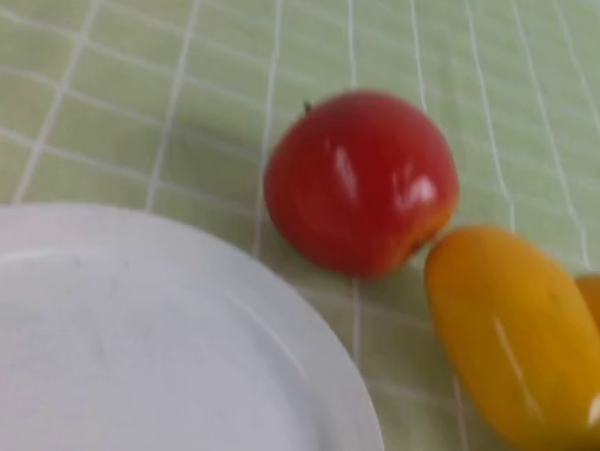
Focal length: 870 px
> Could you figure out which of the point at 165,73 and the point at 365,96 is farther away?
point at 165,73
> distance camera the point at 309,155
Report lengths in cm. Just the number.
34.9
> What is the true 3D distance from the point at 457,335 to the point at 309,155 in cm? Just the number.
9.4
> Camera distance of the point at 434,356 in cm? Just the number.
37.6
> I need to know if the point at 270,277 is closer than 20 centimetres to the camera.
No.
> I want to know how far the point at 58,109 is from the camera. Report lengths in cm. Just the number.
39.0
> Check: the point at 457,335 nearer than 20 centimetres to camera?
No.
